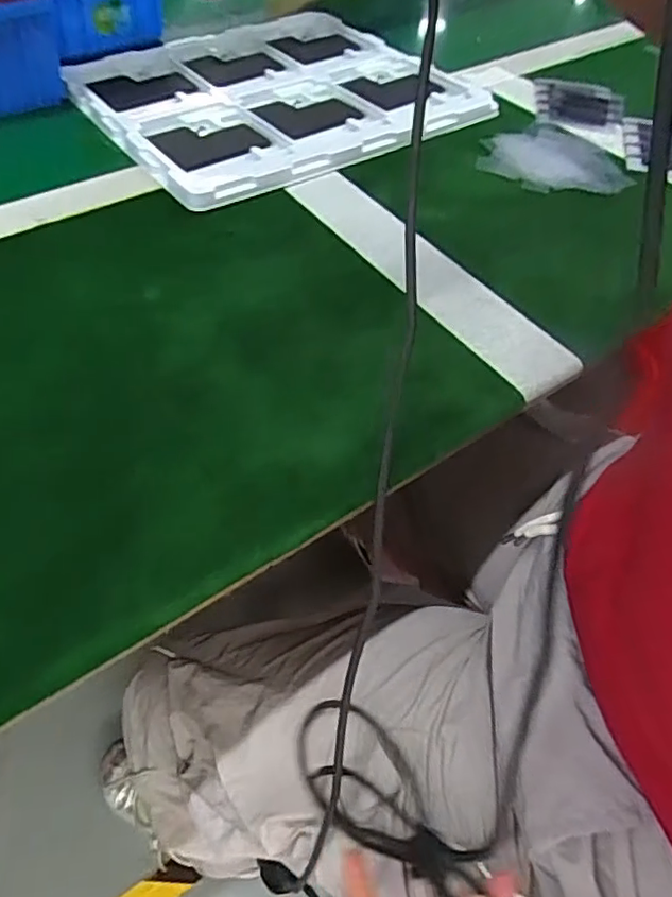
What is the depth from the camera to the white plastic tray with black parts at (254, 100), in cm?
57.0
